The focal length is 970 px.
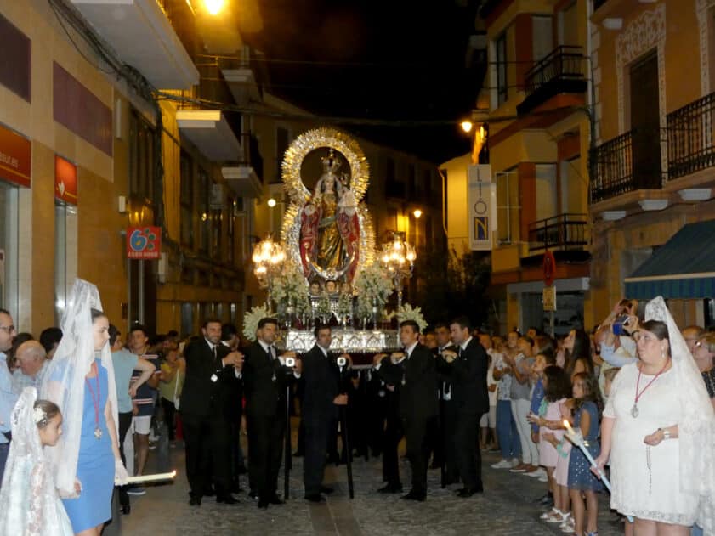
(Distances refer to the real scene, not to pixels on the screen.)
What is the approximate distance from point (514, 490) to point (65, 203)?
729cm

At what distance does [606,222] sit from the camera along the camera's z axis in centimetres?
1944

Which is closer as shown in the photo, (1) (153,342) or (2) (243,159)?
(1) (153,342)

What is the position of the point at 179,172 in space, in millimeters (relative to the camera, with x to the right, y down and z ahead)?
(-4235, -2290, 23186)

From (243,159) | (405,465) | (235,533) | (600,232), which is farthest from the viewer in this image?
(243,159)

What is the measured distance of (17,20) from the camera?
38.2 feet

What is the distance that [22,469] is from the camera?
5632mm

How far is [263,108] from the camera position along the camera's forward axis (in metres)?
38.5

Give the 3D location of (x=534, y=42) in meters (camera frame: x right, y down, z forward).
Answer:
(4.27, -5.47, 23.52)

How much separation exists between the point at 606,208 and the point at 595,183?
1301 mm

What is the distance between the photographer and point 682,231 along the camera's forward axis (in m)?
16.3

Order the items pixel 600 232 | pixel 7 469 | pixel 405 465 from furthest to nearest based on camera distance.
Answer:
pixel 600 232 > pixel 405 465 > pixel 7 469

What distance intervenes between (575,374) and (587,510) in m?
1.19

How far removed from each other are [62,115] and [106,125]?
7.75ft

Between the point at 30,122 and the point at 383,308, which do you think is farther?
the point at 383,308

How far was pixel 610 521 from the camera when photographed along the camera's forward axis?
9.22 metres

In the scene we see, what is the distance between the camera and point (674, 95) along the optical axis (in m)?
16.6

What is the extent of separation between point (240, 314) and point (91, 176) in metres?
21.6

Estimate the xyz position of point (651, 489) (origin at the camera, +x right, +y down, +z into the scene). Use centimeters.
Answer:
(193, 146, 639)

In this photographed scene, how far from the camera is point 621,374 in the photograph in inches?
266

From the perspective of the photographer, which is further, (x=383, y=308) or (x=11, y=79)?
(x=383, y=308)

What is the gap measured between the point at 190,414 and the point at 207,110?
46.8ft

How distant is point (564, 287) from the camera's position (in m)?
21.9
